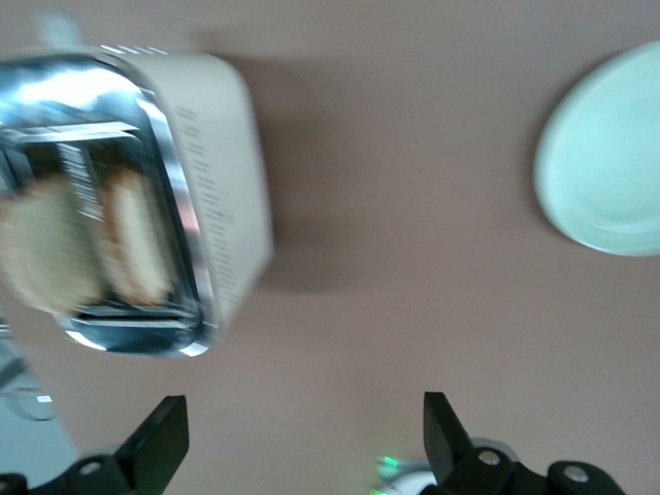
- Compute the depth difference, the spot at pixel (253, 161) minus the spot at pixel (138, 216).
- 4.9 inches
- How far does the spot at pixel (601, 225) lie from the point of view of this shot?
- 16.4 inches
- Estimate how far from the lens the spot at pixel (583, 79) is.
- 14.6 inches
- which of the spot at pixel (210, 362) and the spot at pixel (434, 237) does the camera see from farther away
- the spot at pixel (210, 362)
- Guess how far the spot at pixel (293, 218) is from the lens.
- 18.7 inches
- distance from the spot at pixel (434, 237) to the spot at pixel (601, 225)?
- 6.7 inches
